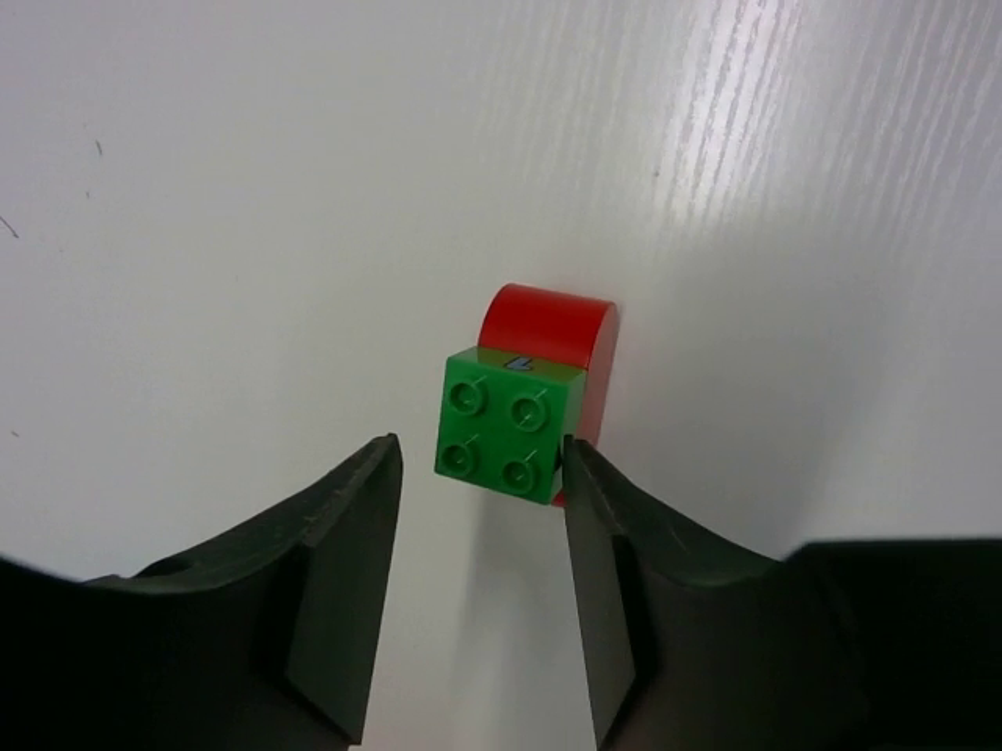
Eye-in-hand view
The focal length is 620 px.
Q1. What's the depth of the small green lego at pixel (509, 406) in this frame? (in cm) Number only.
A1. 14.9

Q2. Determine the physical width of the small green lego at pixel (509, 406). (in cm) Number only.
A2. 3.1

